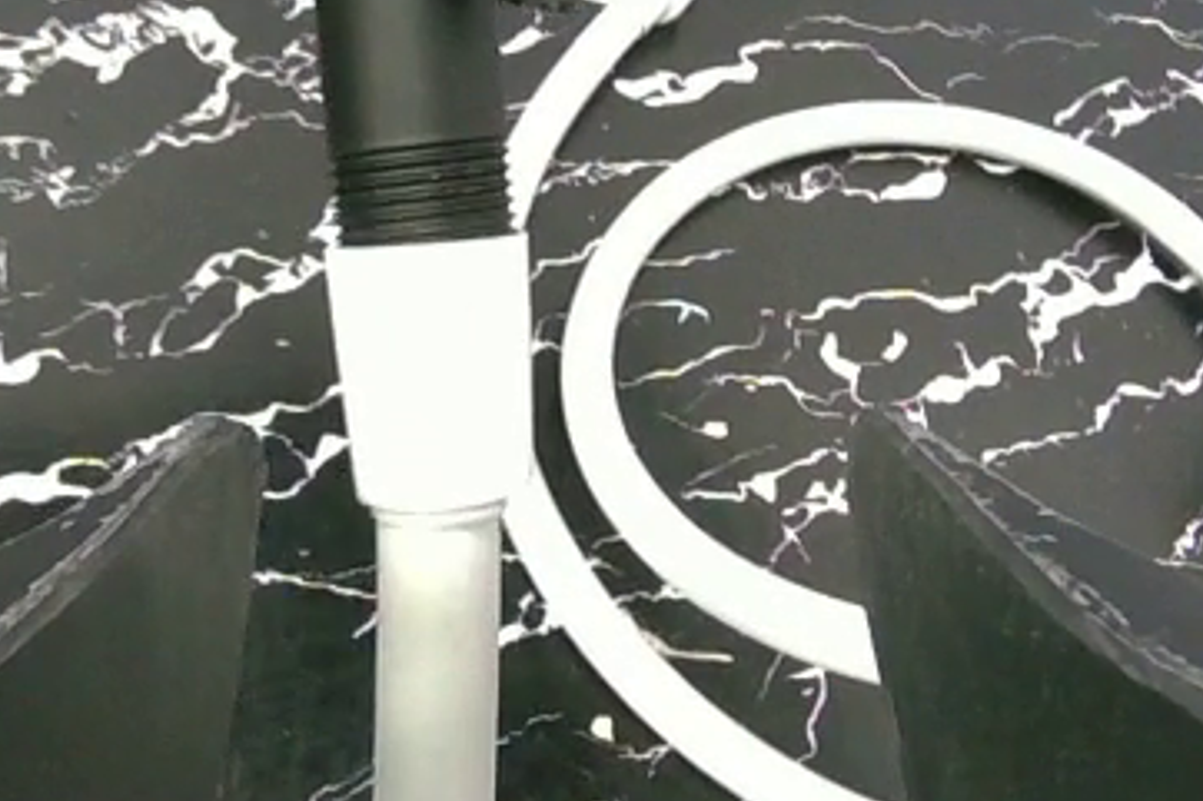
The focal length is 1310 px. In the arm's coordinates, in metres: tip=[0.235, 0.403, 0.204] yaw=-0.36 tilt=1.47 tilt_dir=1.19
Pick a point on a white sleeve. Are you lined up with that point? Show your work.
White sleeve: pixel (427, 350)
Spot straight below the gripper: (545, 436)
Error right in the picture ≈ -0.015 m
Error up in the picture ≈ 0.003 m
Picture right, in the arm's axes = (cos(yaw), sin(yaw)) = (cos(-0.36), sin(-0.36)) = (0.936, -0.352)
Picture up, in the arm's axes = (-sin(yaw), cos(yaw)) = (0.352, 0.936)
Move = error right * picture right + error up * picture up = -0.015 * (0.936, -0.352) + 0.003 * (0.352, 0.936) = (-0.013, 0.008) m
Target = tip + move = (0.235, 0.403) + (-0.013, 0.008) = (0.222, 0.411) m
Length of the move = sqrt((-0.013)^2 + 0.008^2) = 0.015 m
Lined up (within 0.02 m)? 0.015 < 0.02, so yes
